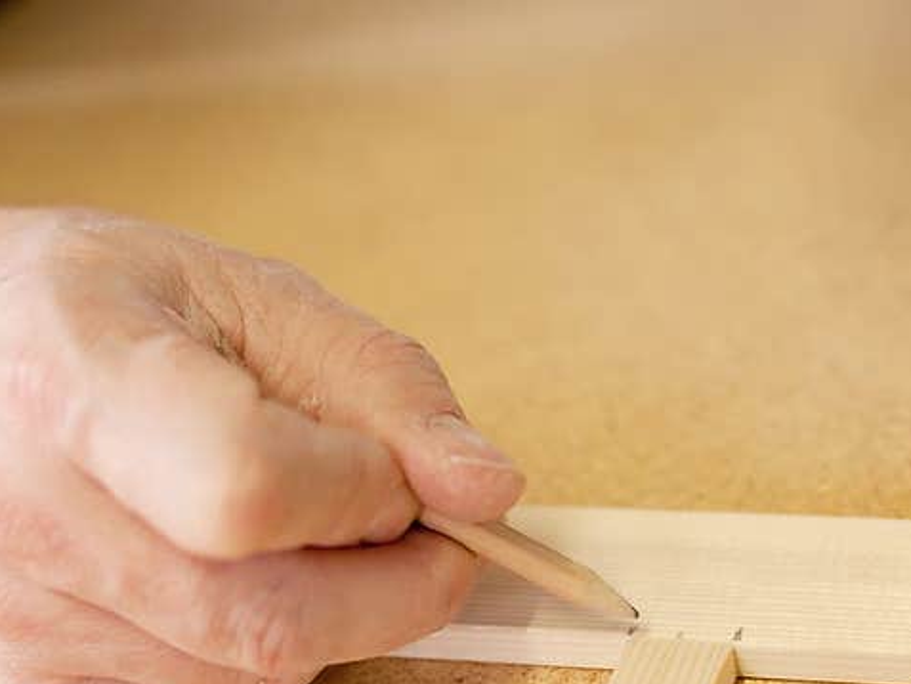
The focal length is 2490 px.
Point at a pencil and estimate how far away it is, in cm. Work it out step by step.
Location: (533, 564)
Opposite edges: (423, 511), (636, 614)
Apparent size = √((636 - 423)² + (614 - 511)²) = 237 px
Physical size ≈ 3.7 cm
Depth = focal length · physical size / apparent size = 2490 · 3.7 / 237 = 38.9 cm
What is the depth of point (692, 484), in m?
0.443
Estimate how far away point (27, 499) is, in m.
0.374
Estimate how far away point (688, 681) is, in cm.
38.9
